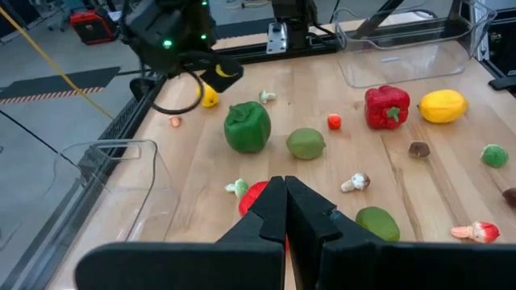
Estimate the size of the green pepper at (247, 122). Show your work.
Real span ≈ 8.4 cm
Endpoints: (247, 102), (247, 152)
Span in the image = 152 − 102 = 50 px
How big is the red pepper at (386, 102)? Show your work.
Real span ≈ 7.2 cm
Endpoints: (386, 128), (387, 85)
Span in the image = √((387 − 386)² + (128 − 85)²) = 43 px
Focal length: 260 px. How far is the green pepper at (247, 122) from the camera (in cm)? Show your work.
Depth = focal length × real span / span in the image = 260 × 8.4 / 50 = 43.7 cm
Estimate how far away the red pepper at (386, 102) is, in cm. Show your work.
Depth = focal length × real span / span in the image = 260 × 7.2 / 43 = 43.5 cm
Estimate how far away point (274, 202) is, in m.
0.08
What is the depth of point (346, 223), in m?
0.07
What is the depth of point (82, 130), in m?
2.24
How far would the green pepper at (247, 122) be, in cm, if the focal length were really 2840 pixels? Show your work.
Depth = focal length × real span / span in the image = 2840 × 8.4 / 50 = 477.1 cm
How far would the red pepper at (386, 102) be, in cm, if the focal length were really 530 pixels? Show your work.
Depth = focal length × real span / span in the image = 530 × 7.2 / 43 = 88.7 cm
